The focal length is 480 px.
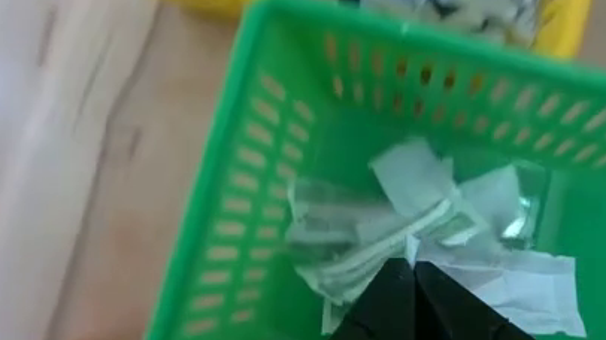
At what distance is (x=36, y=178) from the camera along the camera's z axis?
0.199m

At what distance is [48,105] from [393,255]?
14.6cm

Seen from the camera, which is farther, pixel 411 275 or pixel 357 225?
pixel 357 225

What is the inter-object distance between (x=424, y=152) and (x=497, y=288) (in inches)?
2.53

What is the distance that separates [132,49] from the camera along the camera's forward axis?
20.0 cm

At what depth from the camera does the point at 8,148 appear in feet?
0.667

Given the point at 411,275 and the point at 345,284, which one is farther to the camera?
the point at 345,284

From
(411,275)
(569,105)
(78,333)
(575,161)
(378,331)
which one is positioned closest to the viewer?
(378,331)

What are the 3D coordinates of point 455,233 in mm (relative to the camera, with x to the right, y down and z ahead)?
(50, 21, 153)

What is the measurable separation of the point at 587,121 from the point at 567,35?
2.7cm

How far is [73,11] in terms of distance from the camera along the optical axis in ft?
0.680

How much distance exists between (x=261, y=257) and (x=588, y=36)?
143 millimetres

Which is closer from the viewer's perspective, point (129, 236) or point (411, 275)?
point (411, 275)

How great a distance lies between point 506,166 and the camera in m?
0.160

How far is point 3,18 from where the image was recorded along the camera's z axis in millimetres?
212

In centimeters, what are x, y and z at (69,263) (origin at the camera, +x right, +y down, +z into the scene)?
(-8.6, 3.5, 19.2)

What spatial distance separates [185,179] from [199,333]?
2.76 inches

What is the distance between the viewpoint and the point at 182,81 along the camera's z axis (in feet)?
0.639

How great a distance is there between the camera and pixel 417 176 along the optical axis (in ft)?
0.535

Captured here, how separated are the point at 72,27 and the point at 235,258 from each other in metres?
0.124

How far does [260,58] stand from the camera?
0.132 m

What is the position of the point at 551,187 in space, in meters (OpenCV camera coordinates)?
(0.087, 0.006, 0.159)

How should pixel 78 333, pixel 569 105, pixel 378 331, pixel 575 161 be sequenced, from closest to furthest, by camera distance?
pixel 378 331, pixel 569 105, pixel 575 161, pixel 78 333
